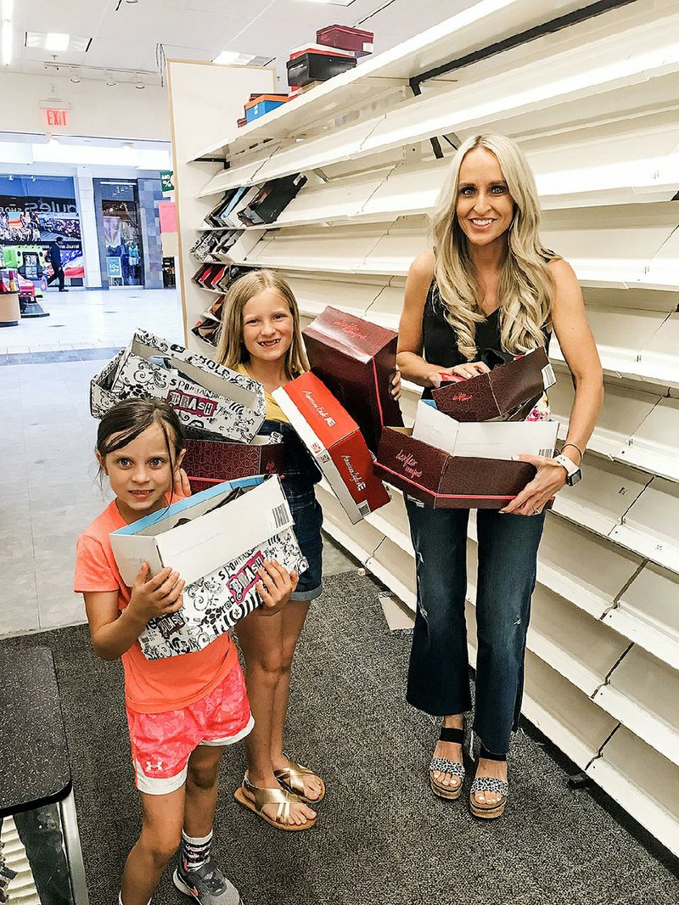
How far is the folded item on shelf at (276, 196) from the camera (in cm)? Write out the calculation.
Opposite edges: (294, 174), (250, 225)
Physical size ≈ 37.6 cm
Apparent size = √((294 − 250)² + (225 − 174)²) = 67 px
Focal length ≈ 730 px
Depth = focal length × physical size ÷ apparent size = 730 × 37.6 ÷ 67 = 409.7 cm
